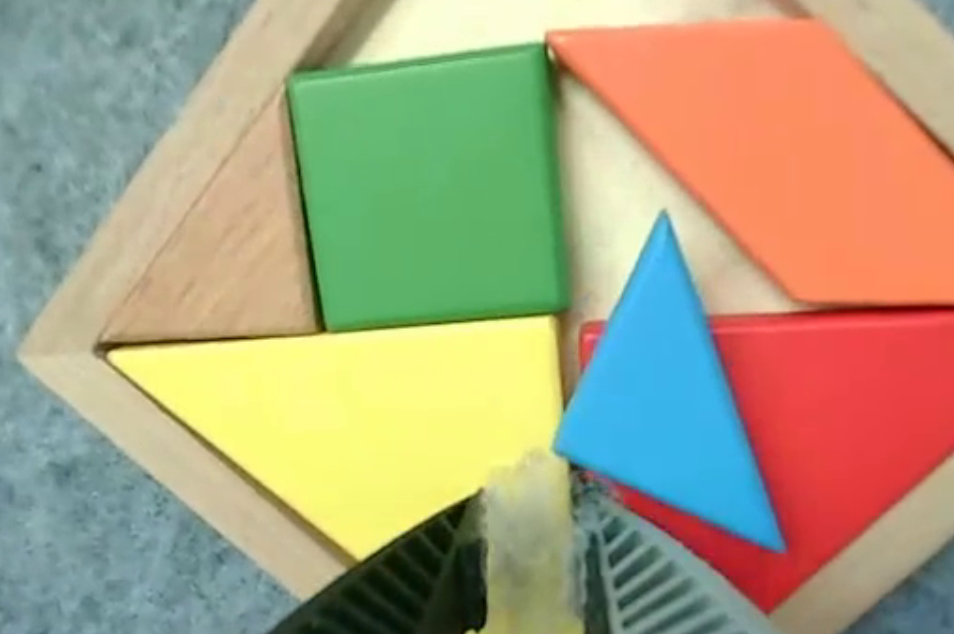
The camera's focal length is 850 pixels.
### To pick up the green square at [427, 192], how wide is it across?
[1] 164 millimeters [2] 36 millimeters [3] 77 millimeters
[2] 36 millimeters

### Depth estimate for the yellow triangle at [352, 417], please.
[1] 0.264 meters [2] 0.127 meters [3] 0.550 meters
[2] 0.127 meters

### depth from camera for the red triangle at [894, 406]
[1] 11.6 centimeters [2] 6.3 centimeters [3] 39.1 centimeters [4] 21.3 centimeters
[1] 11.6 centimeters

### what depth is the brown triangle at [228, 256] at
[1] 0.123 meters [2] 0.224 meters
[1] 0.123 meters

